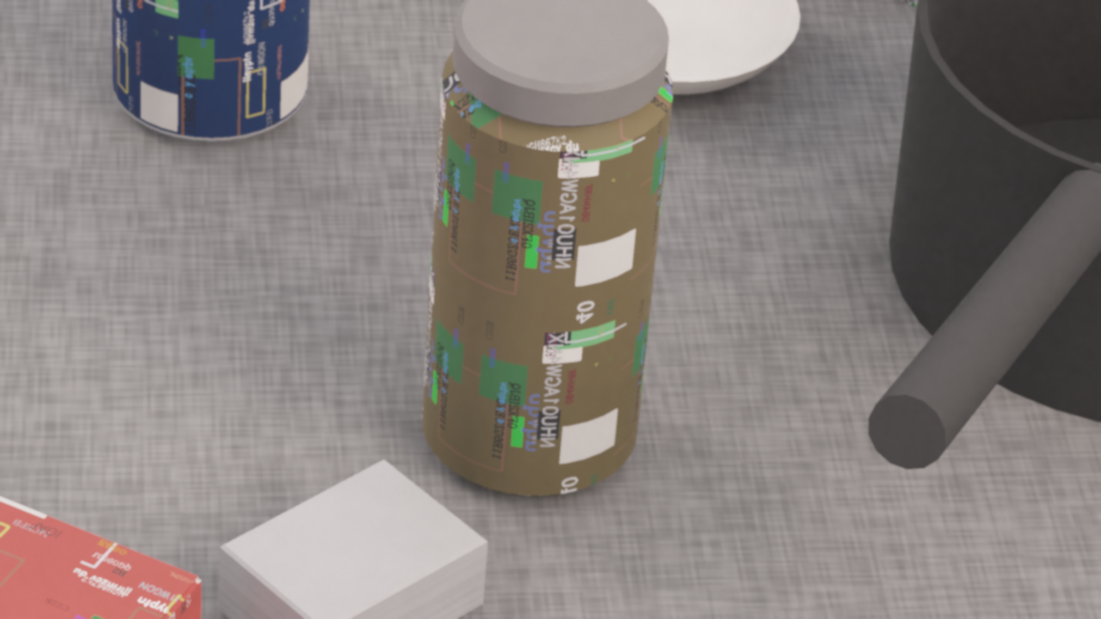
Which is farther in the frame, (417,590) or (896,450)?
(417,590)

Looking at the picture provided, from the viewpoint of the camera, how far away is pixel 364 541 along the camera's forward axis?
43.44 inches

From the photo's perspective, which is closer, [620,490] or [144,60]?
[620,490]

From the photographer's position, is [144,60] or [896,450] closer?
[896,450]

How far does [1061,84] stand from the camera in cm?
131.9

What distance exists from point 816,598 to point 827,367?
0.356ft

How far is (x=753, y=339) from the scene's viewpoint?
123.0 centimetres

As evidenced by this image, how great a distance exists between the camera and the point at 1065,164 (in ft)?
3.793

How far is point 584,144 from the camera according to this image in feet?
3.531

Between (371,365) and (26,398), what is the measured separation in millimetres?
108

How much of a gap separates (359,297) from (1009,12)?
0.793 ft

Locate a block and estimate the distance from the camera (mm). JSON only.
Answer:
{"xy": [356, 557], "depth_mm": 1098}

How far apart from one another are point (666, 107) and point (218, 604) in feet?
0.634

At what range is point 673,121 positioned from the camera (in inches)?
51.97

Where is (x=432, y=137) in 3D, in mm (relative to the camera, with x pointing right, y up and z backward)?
(-40, 58, -1304)

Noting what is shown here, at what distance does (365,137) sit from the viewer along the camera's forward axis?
130.1 centimetres

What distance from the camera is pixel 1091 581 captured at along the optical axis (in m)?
1.150

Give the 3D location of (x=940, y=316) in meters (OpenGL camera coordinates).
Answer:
(0.124, -0.002, -1.229)
